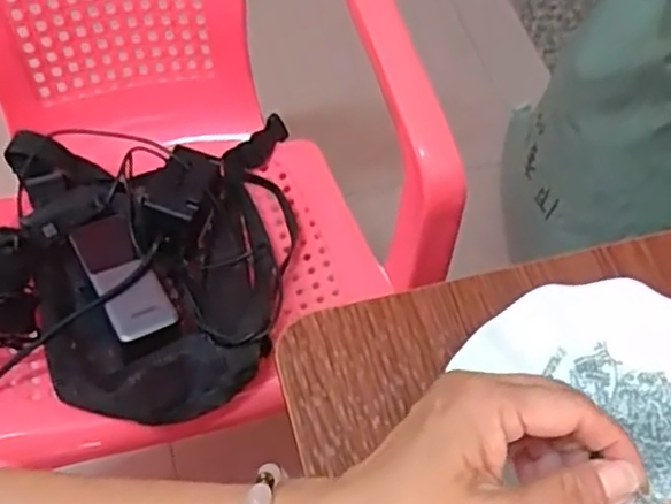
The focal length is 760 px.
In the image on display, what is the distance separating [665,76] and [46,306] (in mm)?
586

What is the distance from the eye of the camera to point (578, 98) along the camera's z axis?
0.79m

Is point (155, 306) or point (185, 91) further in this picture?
point (185, 91)

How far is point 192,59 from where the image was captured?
2.454ft

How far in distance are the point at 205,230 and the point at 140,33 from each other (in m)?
0.20

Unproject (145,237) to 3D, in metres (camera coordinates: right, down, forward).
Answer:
(-0.175, -0.013, 0.700)

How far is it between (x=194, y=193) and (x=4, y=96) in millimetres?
226

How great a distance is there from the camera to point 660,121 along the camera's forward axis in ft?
2.38

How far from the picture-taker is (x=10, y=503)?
324mm

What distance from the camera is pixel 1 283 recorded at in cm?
64.7

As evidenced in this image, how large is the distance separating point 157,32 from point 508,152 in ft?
1.91

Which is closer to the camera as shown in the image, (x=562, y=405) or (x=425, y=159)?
(x=562, y=405)

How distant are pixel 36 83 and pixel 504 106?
2.736ft

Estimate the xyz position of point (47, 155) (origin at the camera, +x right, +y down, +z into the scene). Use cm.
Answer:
(-26.6, -8.8, 70.5)

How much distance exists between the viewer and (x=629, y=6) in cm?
72.2

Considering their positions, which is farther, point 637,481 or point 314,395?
point 314,395

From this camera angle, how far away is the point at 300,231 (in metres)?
0.73

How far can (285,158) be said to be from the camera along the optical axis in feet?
2.51

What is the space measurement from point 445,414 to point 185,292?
43.1 centimetres

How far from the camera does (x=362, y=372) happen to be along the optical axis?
0.42m

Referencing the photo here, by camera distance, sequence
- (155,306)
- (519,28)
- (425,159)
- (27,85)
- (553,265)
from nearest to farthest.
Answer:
(553,265) → (425,159) → (155,306) → (27,85) → (519,28)

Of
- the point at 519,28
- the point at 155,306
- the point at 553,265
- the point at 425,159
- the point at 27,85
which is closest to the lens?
the point at 553,265

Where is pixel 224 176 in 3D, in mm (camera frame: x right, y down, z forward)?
(-109, -73, 749)
